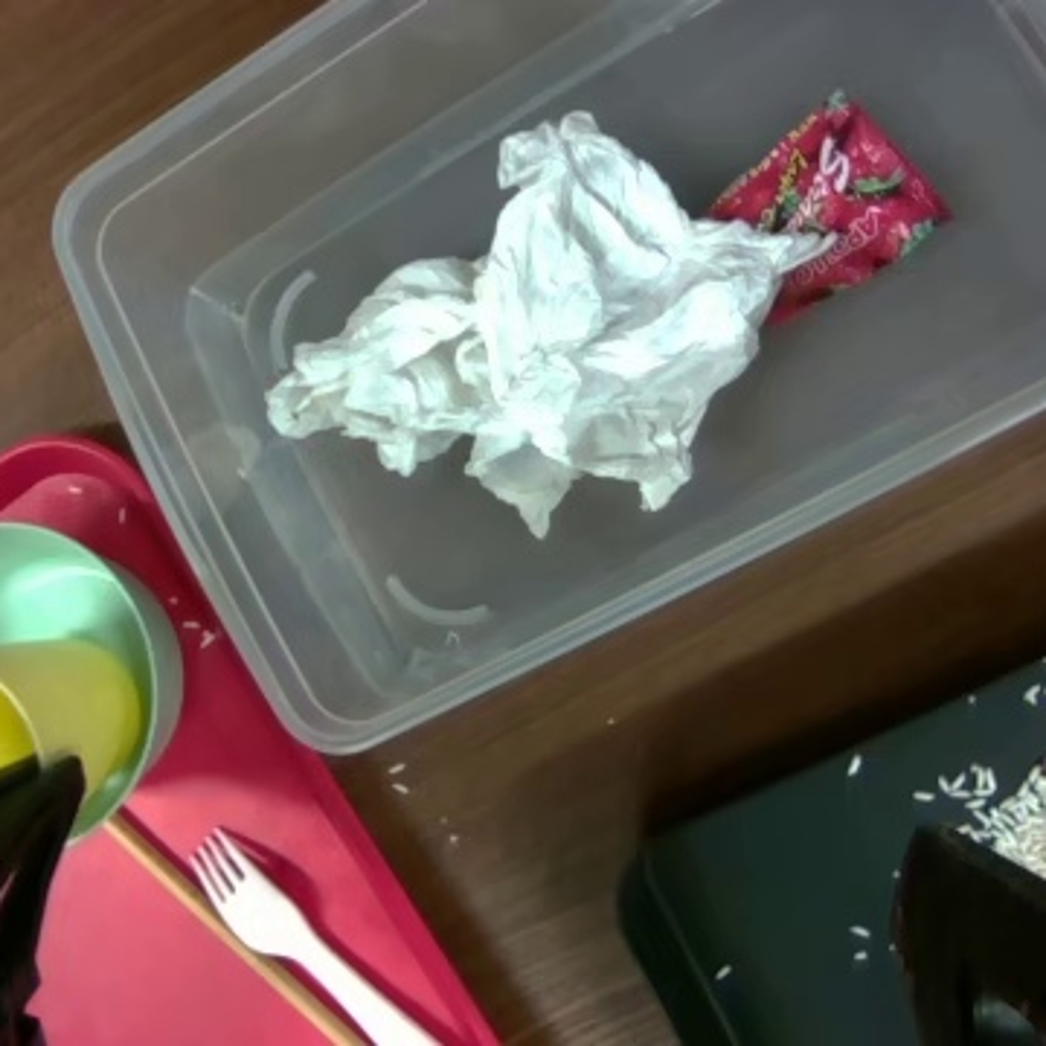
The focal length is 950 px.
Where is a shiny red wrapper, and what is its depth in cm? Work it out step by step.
Pixel: (835, 184)
Edge pixels: (769, 155), (867, 274)
Size in pixels = sqrt((867 - 769)**2 + (274 - 155)**2) = 154 px
True size ~ 5.1 cm
Depth = focal length * true size / size in pixels = 950 * 5.1 / 154 = 31.5 cm
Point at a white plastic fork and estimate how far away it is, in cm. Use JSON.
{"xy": [265, 919], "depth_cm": 35.6}
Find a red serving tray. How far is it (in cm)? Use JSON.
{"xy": [149, 983], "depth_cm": 36.9}
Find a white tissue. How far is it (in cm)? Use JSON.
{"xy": [556, 347], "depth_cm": 30.4}
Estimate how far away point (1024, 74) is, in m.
0.312
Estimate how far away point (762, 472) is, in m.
0.329
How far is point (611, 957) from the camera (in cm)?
33.6
